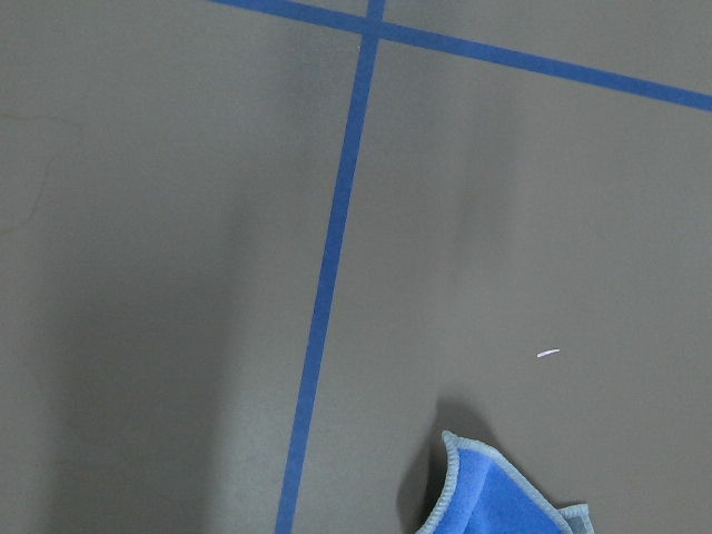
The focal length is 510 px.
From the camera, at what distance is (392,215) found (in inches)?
12.38

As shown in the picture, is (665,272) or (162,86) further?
(665,272)

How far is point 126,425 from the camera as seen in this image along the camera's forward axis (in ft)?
0.987

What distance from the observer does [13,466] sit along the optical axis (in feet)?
0.967

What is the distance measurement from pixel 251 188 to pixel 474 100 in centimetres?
14.7

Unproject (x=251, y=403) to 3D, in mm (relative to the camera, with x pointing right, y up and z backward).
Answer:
(-63, -83, -308)

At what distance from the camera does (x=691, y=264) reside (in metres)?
0.335

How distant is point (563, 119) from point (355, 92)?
0.132m

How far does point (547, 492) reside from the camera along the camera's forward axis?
32.8 cm

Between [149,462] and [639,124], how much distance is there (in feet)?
1.206

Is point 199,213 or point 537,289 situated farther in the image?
point 537,289

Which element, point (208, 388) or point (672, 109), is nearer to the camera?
point (208, 388)

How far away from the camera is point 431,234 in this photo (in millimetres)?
317

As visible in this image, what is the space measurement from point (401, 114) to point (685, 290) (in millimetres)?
218

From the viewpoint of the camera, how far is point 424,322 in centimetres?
31.8

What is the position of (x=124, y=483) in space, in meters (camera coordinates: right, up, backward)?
(-0.137, -0.128, -0.301)

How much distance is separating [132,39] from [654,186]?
1.092ft

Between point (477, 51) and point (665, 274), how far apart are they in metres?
0.187

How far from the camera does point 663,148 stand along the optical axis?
1.087ft

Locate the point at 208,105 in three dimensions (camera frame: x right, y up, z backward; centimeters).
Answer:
(-8.7, 9.4, -30.2)

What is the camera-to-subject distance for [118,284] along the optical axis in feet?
0.981
